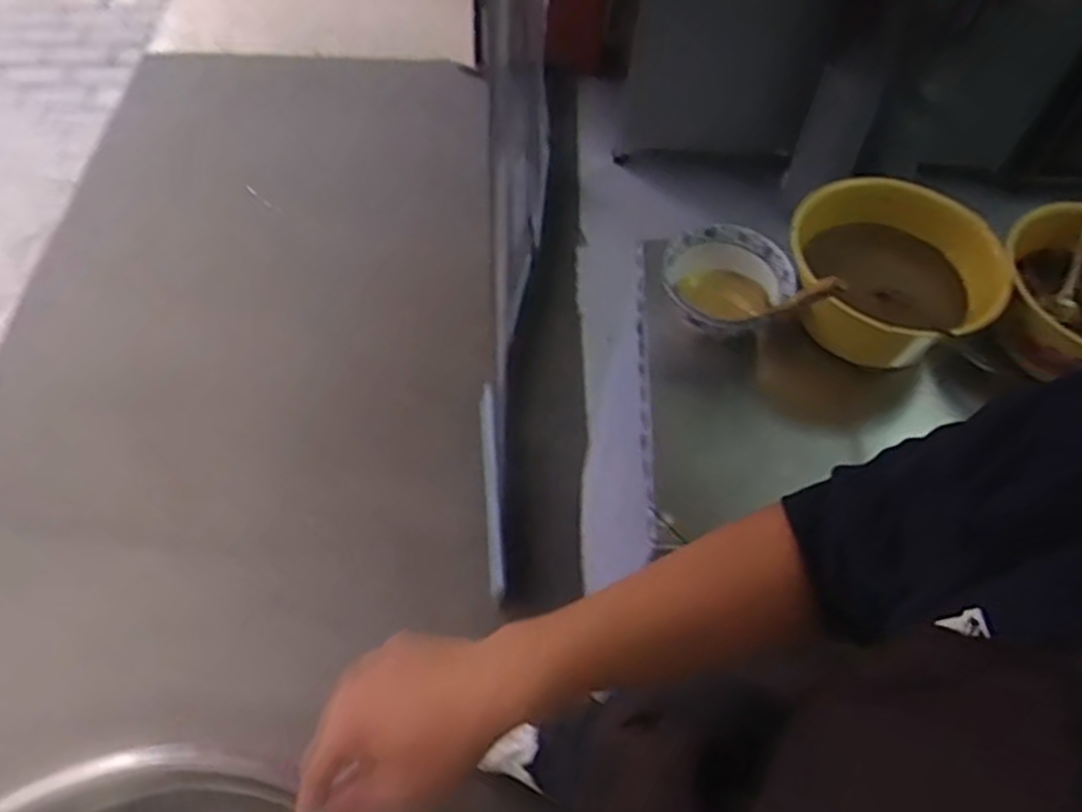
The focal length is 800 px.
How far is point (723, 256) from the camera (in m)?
1.016
